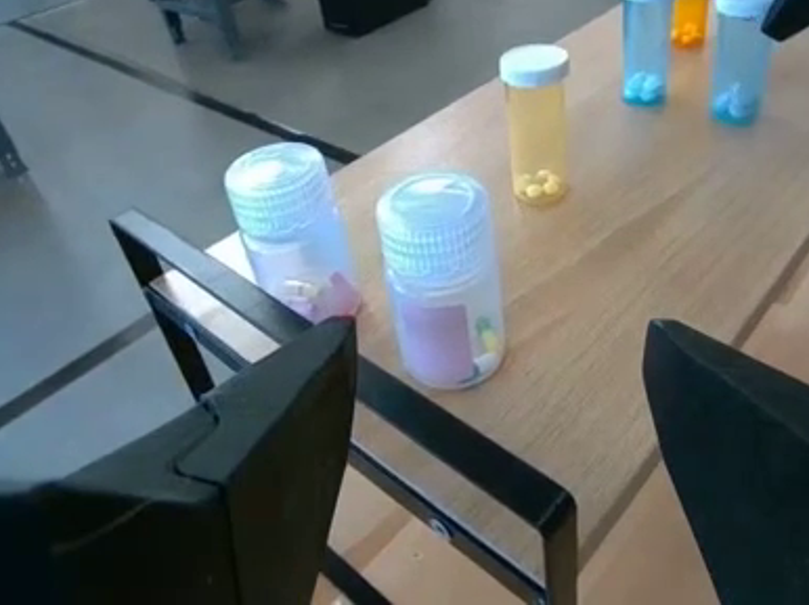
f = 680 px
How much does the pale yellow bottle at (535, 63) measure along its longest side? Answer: approximately 6.5cm
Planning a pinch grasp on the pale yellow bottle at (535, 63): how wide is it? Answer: approximately 2.3cm
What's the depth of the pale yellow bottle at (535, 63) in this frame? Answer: approximately 26.2cm
